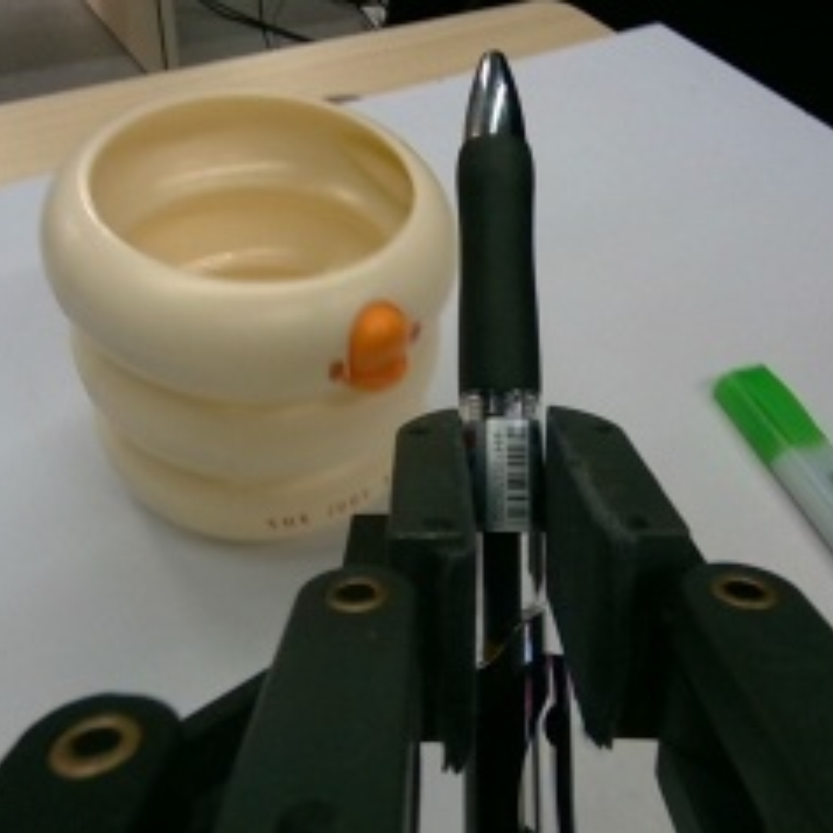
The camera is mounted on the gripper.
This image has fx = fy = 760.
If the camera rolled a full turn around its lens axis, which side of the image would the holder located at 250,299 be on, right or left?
Left
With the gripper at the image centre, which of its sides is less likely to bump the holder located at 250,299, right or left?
Right
